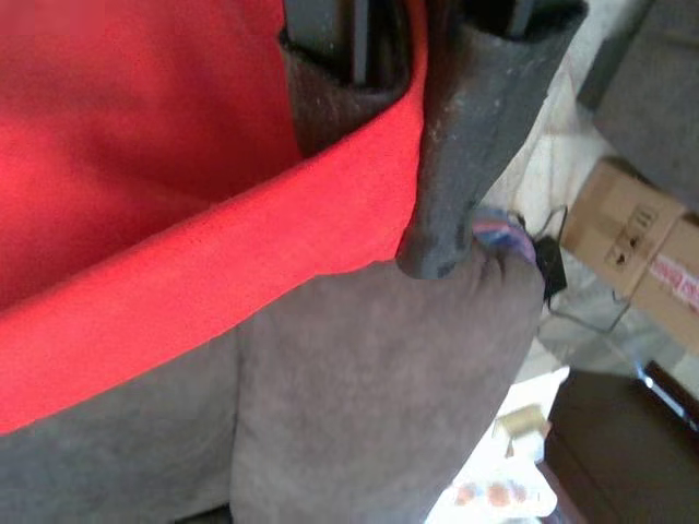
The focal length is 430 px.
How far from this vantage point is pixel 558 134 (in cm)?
93.9

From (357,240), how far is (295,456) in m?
0.42

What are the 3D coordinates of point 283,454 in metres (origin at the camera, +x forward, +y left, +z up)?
(0.445, 0.073, -0.194)

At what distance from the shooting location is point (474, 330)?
0.35 metres

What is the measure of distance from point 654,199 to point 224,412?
3.052ft

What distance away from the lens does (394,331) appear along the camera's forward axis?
0.34 m

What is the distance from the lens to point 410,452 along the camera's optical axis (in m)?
0.42

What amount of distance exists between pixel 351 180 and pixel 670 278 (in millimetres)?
1056

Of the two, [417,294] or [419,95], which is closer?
[419,95]

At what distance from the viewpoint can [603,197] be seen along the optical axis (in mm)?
1002

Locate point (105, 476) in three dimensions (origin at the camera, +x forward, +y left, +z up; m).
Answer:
(0.486, 0.284, -0.238)

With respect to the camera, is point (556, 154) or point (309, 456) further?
point (556, 154)

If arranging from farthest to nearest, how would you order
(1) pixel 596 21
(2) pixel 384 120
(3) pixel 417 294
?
1. (1) pixel 596 21
2. (3) pixel 417 294
3. (2) pixel 384 120

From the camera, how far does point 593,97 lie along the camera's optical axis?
2.792ft

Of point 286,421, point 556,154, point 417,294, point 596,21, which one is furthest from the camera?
point 556,154

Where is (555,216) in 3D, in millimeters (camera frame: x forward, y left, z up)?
(1093, -513, 131)

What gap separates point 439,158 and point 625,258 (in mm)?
1089

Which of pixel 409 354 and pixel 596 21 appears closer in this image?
pixel 409 354

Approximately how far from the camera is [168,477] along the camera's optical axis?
0.54 meters

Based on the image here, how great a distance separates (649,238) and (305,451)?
34.35 inches

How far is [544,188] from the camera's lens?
1.02 meters

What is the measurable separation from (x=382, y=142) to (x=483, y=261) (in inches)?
12.49

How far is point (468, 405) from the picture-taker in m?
0.40
